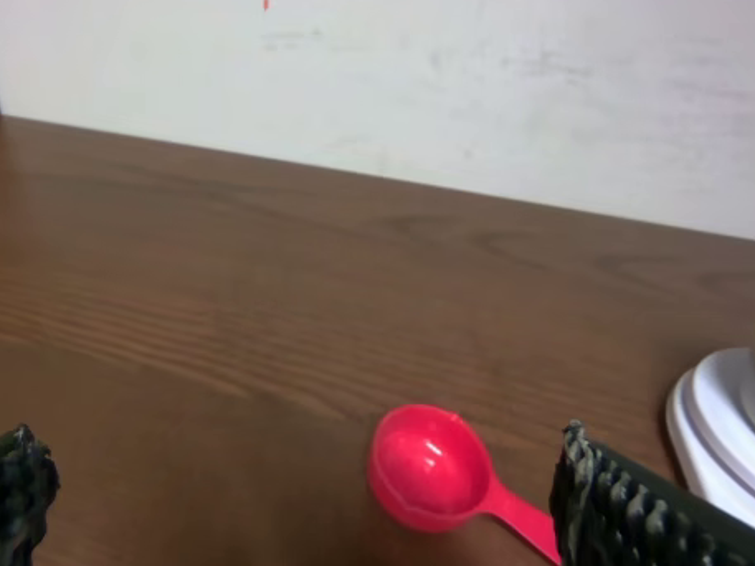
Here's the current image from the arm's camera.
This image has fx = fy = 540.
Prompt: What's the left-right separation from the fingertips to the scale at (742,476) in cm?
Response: right by 23.3

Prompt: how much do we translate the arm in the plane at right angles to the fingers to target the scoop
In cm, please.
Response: right by 6.9, down by 15.9

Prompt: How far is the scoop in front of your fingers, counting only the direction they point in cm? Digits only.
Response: 15.1

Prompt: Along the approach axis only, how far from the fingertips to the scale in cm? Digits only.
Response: 13.9

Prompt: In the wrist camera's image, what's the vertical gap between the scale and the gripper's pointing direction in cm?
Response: down by 14.9

